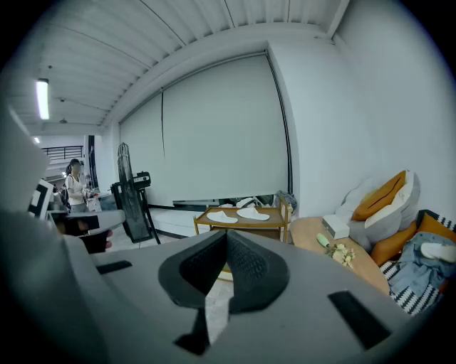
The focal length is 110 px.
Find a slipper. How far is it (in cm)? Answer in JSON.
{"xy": [249, 212], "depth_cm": 79.3}
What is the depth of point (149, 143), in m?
1.557
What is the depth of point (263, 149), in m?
1.168
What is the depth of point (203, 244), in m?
0.076
